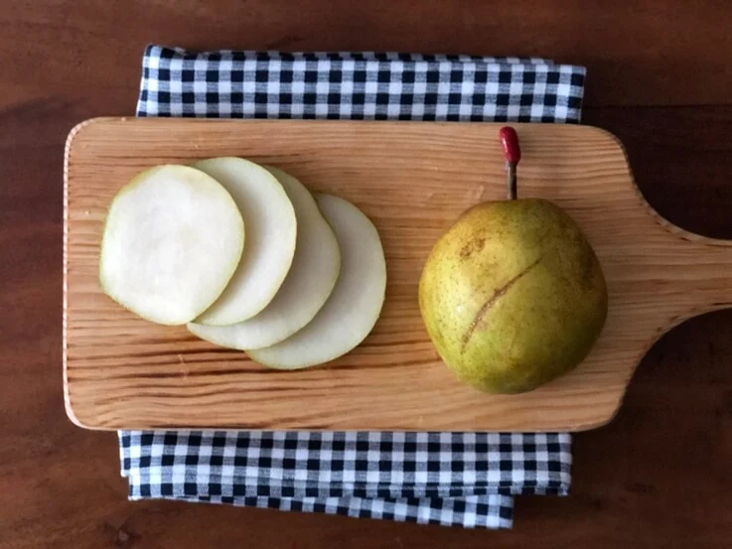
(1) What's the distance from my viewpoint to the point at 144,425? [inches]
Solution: Around 20.5 in.
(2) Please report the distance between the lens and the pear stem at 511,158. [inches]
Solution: I'd say 20.1 in.
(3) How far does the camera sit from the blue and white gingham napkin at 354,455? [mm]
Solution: About 536 mm from the camera.
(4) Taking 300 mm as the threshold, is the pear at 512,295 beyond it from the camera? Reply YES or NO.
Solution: YES
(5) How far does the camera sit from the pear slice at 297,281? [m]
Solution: The depth is 0.505 m.
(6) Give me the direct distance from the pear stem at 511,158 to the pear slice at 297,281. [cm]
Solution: I'd say 10.8 cm.
